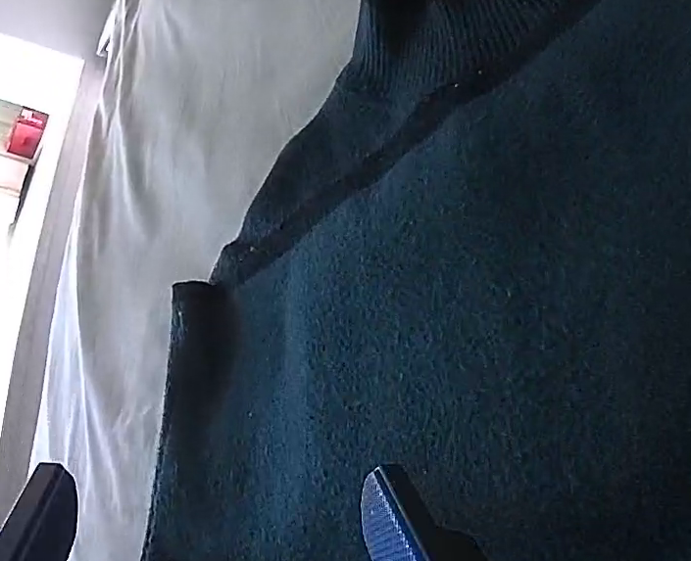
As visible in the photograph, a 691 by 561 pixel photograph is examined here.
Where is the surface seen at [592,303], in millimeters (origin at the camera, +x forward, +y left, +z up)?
(143, -63, -5)

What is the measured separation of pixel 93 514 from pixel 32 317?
1.225 m

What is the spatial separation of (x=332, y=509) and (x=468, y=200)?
0.376 feet

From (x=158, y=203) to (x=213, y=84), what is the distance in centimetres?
10.4

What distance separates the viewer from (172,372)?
318 mm

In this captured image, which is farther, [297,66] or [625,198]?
[297,66]

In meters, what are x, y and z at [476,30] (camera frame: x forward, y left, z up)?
(0.206, -0.052, 0.091)

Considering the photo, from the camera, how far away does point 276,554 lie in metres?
0.217

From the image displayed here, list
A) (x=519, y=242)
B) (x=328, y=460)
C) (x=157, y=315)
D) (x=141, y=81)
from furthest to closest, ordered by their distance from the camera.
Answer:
(x=141, y=81) > (x=157, y=315) > (x=328, y=460) > (x=519, y=242)

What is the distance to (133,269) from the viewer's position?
459mm

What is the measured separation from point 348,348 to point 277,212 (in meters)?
0.092

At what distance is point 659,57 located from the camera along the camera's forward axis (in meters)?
0.139

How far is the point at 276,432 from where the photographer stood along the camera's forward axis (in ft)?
0.798

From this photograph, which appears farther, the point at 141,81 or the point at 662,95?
the point at 141,81

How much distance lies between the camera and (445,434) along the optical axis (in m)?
0.173

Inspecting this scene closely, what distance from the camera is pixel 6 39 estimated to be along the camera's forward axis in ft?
5.705

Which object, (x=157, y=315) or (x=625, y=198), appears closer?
(x=625, y=198)

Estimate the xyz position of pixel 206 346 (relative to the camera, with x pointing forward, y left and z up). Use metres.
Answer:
(0.311, 0.073, -0.035)

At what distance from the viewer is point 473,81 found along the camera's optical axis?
20.2 cm

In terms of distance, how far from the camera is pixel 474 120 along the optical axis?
195 mm

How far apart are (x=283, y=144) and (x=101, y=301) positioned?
28.1 centimetres

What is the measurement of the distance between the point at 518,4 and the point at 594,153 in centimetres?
7.2

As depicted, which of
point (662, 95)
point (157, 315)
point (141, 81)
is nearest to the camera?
point (662, 95)
